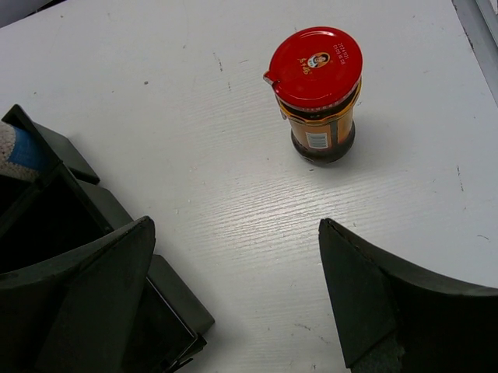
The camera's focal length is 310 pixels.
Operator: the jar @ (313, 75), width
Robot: 6 cm
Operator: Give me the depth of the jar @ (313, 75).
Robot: 21 cm
